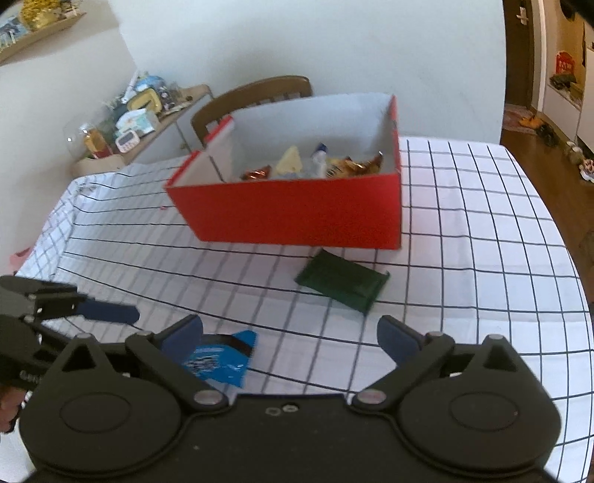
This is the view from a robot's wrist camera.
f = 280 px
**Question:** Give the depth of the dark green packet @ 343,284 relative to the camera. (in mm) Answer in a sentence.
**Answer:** The distance from the camera to the dark green packet @ 343,284 is 277 millimeters.

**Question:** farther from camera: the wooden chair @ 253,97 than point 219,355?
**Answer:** yes

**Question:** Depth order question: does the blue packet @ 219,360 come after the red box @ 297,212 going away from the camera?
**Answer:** no

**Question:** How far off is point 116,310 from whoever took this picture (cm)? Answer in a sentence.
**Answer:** The distance from the camera to point 116,310 is 19.5 centimeters.

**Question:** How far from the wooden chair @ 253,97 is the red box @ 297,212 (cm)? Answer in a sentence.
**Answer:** In the real scene, the red box @ 297,212 and the wooden chair @ 253,97 are separated by 81.6 centimeters, point to point.

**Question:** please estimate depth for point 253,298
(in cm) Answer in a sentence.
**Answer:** Point 253,298 has a depth from the camera of 31.0 centimeters.

